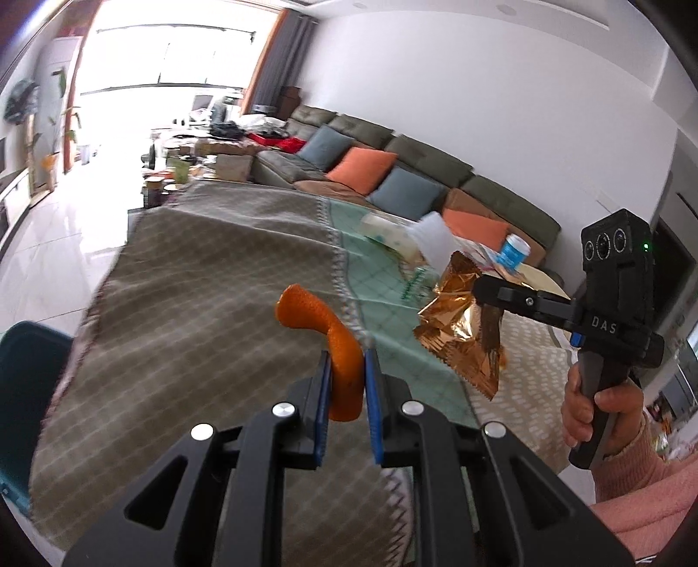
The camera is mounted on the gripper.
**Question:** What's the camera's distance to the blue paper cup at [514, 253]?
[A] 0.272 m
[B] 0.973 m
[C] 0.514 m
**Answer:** C

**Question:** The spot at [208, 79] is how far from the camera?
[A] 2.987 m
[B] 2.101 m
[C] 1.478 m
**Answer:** A

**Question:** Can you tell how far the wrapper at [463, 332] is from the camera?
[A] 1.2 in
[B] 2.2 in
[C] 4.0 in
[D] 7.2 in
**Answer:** D

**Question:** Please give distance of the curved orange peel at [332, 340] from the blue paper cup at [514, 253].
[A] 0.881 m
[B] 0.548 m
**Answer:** B

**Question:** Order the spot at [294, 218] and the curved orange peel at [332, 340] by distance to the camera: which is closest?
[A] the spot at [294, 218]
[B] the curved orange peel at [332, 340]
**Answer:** B

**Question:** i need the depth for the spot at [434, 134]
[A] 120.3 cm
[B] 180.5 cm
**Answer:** B

